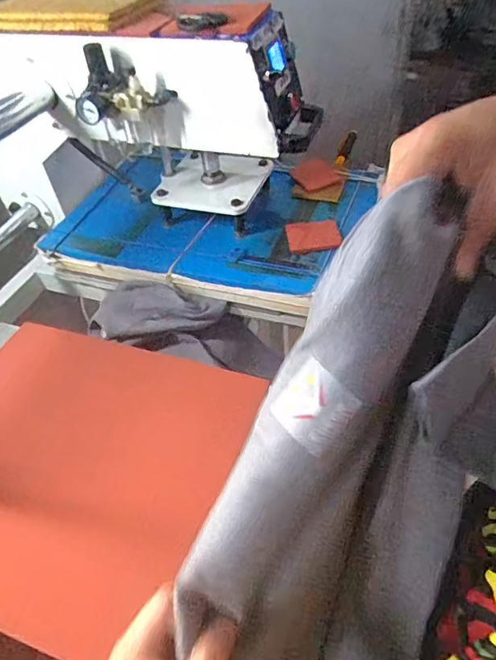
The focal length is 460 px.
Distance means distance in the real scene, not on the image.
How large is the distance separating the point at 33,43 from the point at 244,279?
503mm

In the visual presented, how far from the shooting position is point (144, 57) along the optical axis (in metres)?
0.69

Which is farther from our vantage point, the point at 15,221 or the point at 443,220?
the point at 15,221

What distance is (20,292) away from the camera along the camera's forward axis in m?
1.13

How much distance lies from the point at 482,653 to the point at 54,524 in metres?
0.48

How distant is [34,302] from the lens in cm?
114.8

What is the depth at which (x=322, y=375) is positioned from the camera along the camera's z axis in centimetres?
27.0

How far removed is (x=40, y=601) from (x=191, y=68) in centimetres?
71.7

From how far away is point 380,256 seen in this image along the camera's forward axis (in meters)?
0.26

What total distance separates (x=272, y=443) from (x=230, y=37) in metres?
0.59

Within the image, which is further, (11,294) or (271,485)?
(11,294)

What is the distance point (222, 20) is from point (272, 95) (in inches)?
4.75

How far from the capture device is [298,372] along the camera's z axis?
0.28m

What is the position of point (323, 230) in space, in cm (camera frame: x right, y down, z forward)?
(14.0, -18.4, 85.3)

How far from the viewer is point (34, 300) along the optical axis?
3.756 feet

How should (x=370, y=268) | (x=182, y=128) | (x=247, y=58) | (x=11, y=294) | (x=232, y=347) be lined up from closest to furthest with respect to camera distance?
(x=370, y=268)
(x=247, y=58)
(x=182, y=128)
(x=232, y=347)
(x=11, y=294)

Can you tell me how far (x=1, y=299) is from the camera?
109.4 cm

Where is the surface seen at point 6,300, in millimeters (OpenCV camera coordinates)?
(-566, -68, 1097)

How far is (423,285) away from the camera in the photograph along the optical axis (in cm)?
26.4

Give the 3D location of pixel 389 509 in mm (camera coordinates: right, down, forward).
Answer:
(118, 150, 384)

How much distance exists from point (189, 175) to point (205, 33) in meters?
0.30

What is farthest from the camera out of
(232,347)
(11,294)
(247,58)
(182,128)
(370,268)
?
(11,294)

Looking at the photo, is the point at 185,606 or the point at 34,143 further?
the point at 34,143
